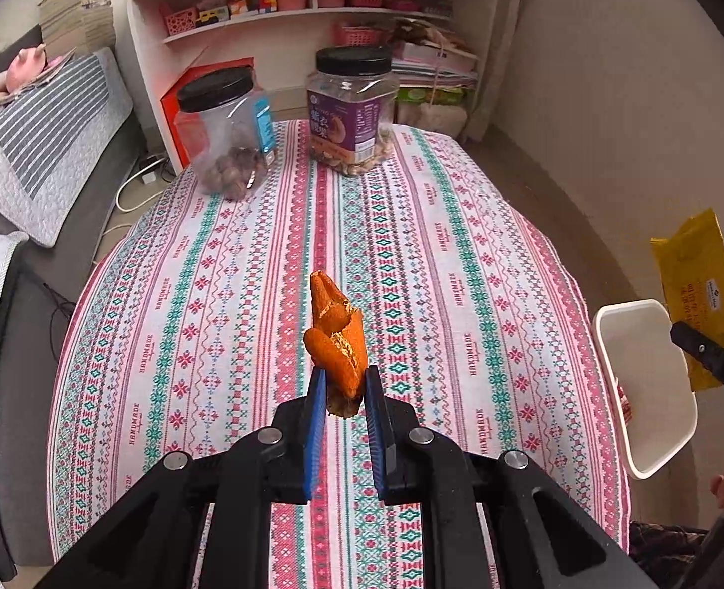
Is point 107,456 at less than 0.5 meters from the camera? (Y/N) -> Y.
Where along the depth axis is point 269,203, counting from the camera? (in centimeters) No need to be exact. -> Approx. 36 centimeters.
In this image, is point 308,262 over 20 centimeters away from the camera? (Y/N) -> Y.
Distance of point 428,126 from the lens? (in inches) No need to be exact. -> Approx. 34 inches.
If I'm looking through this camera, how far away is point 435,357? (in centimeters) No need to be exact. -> Approx. 27 centimeters.
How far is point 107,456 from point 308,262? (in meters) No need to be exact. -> Approx. 0.29 meters.
